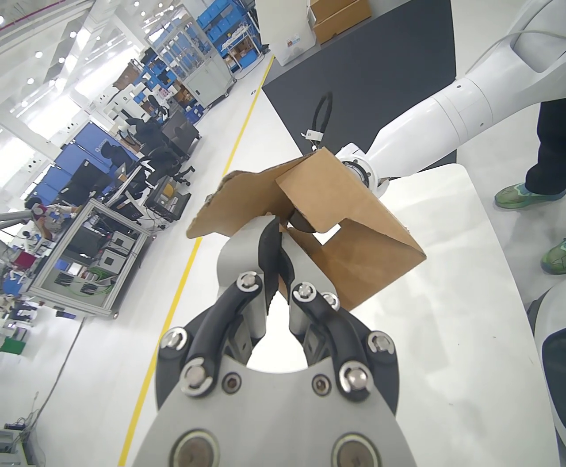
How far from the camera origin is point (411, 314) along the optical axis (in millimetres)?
399

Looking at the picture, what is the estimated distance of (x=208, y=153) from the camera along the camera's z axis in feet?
11.795

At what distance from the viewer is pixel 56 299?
2063 millimetres

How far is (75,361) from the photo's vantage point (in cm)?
254.3

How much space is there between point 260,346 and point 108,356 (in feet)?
8.488

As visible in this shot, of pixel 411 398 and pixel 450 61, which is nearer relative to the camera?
pixel 411 398

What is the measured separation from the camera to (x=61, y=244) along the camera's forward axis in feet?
7.114

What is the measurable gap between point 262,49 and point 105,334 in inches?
282.45

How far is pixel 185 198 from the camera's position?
3012 millimetres

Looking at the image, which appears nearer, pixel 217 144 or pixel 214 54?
pixel 217 144

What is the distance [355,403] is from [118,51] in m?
9.172

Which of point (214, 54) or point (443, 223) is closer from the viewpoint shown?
point (443, 223)

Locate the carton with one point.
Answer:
[354, 248]

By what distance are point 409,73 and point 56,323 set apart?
6.022 meters

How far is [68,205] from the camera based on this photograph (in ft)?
8.910

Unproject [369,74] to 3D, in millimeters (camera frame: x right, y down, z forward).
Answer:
(375, -649, 816)

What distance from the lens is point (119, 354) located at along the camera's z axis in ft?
6.743

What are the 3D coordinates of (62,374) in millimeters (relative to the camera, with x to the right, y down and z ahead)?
(-2908, 1882, 2589)
